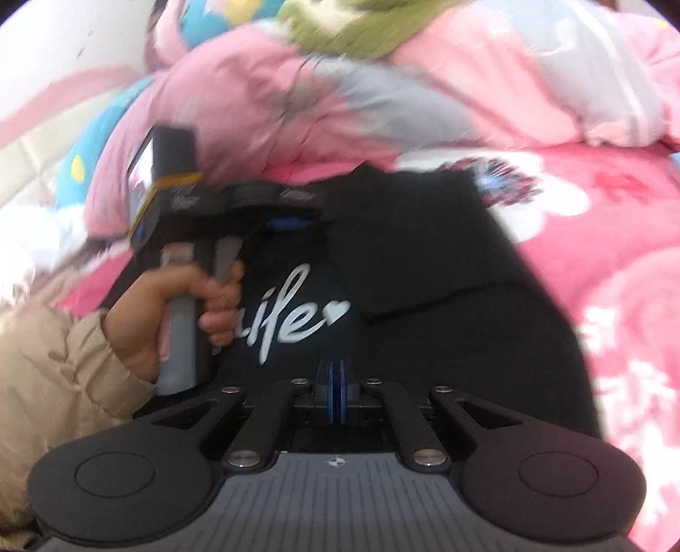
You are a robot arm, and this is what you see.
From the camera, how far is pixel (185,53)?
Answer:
47.5 centimeters
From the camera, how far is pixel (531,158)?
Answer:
33.4 centimeters
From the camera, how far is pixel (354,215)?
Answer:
31.1 centimeters
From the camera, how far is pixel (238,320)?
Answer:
24.1 centimeters
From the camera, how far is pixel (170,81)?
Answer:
31.6 centimeters
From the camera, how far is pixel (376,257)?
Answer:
25.4 centimeters
